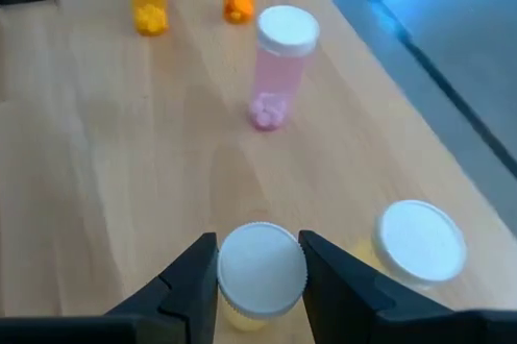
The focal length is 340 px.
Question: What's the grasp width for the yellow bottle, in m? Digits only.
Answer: 0.024

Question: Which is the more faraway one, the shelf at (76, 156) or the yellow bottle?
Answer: shelf

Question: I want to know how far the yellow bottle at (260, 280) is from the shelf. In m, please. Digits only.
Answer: 0.312

